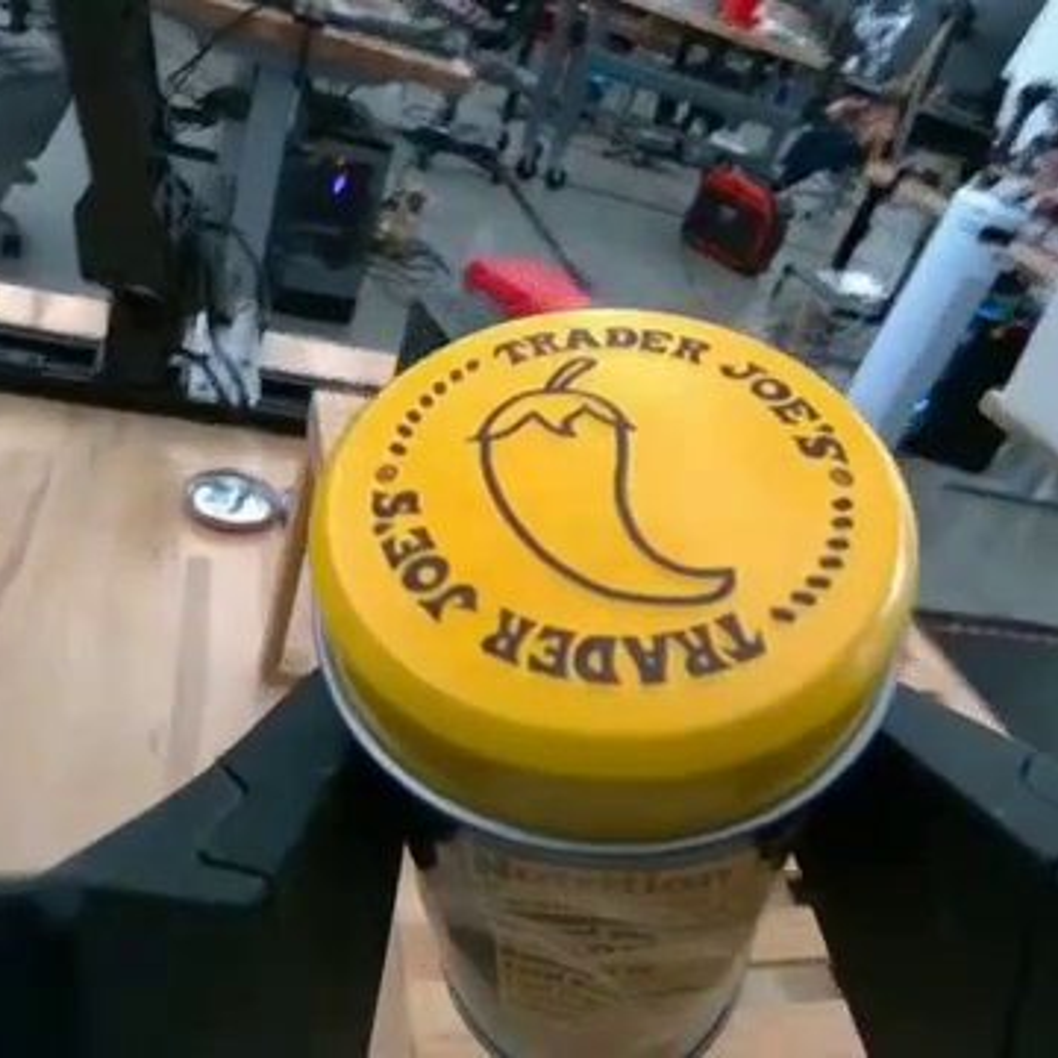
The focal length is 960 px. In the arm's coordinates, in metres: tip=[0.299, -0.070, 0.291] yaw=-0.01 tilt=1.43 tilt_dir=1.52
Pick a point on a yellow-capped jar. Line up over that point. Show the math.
Yellow-capped jar: pixel (609, 553)
Spot straight below the gripper: below the image
Error right in the image ≈ -0.012 m
Error up in the image ≈ -0.027 m (as if seen from straight overhead; perspective puts the point's pixel above the landing spot)
Image right, in the arm's axes = (cos(yaw), sin(yaw)) = (cos(-0.01), sin(-0.01)) = (1.000, -0.010)
Image up, in the arm's axes = (-sin(yaw), cos(yaw)) = (0.010, 1.000)
Move = error right · image right + error up · image up = -0.012 · (1.000, -0.010) + (-0.027) · (0.010, 1.000) = (-0.012, -0.027) m
New position = tip + move = (0.299, -0.070) + (-0.012, -0.027) = (0.287, -0.097) m
Length of the move = √((-0.012)² + (-0.027)²) = 0.030 m
Lined up to begin with (within 0.02 m)? 0.030 ≥ 0.02, so no
